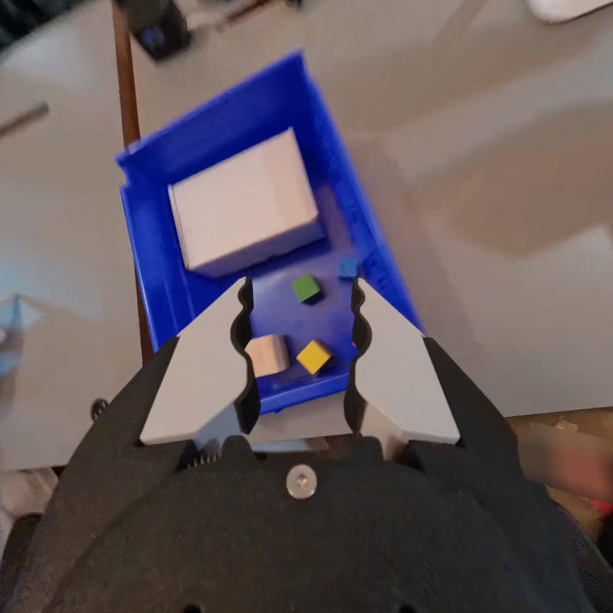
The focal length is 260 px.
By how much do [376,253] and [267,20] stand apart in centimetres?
40.8

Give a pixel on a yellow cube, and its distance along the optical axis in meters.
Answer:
(313, 356), 0.267 meters

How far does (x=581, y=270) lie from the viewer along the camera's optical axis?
24.1 cm

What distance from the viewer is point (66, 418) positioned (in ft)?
1.190

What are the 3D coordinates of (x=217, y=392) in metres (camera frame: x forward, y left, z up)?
(0.072, 0.025, -0.024)

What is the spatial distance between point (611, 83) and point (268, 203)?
0.355 meters

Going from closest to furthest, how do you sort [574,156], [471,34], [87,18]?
[574,156] < [471,34] < [87,18]

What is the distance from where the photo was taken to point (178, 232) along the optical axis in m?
0.289

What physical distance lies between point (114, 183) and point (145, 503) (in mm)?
489

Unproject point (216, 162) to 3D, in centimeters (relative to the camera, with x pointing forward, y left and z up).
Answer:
(30.6, 10.6, 17.2)

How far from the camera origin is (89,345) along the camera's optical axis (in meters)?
0.368

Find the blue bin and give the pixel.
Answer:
[335,159]

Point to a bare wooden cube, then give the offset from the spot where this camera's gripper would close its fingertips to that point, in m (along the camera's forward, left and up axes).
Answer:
(268, 355), offset (0.112, 0.039, -0.065)

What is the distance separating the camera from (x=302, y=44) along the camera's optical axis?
1.127 ft

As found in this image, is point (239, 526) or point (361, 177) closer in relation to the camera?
point (239, 526)

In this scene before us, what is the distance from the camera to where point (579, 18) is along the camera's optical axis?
10.38 inches

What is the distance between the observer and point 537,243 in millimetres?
253

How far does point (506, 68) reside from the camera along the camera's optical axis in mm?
276

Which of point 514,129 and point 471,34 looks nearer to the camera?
point 514,129

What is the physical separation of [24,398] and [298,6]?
2.256 feet

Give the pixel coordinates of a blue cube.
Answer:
(347, 268)

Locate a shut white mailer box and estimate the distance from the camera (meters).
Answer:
(242, 202), 0.273 meters

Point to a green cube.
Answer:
[306, 288]
